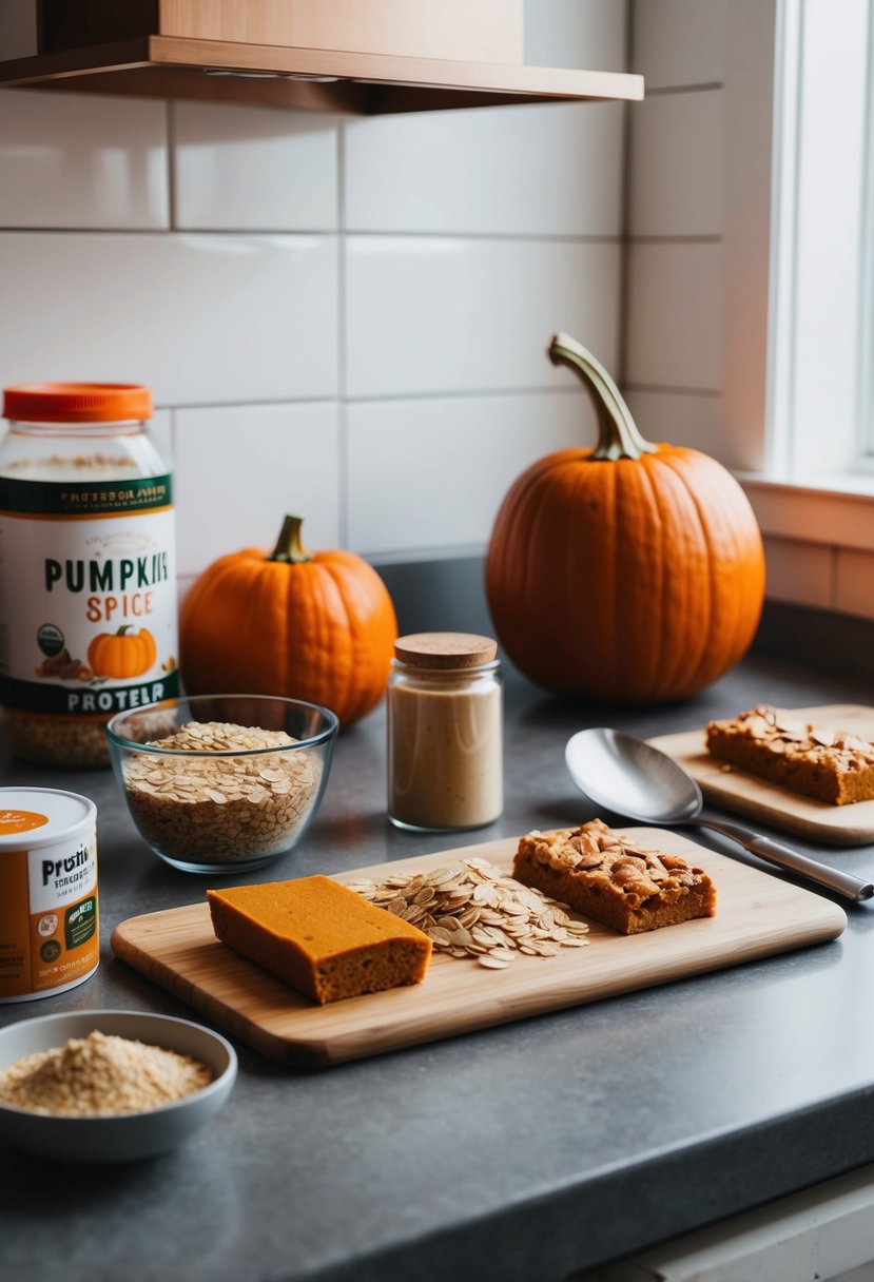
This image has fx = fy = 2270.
Width-wise, the large orange pumpkin @ (624, 562) comes in at 0.2 meters.
The distance from the camera to the orange pumpkin puree block is 1.2 meters.
Comparing how far the pile of oat flakes @ (477, 912) and the glass jar @ (444, 732) are from the camera, the farther is the glass jar.
